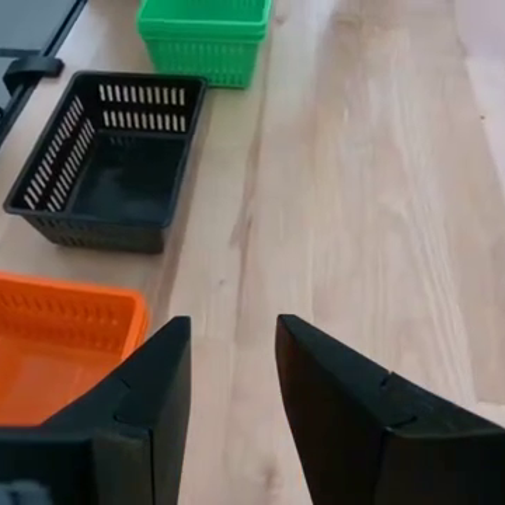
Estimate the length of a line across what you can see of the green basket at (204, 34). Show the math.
Physical span: about 10.0 cm
Edge pixels: (146, 44), (261, 44)
Apparent span = 261 - 146 = 115 px
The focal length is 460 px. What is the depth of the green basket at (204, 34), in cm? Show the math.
Depth = focal length * physical span / apparent span = 460 * 10.0 / 115 = 40.0 cm
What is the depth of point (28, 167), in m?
0.312
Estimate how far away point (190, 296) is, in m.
0.306
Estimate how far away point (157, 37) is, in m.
0.390
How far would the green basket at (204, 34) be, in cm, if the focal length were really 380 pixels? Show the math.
Depth = focal length * physical span / apparent span = 380 * 10.0 / 115 = 33.0 cm
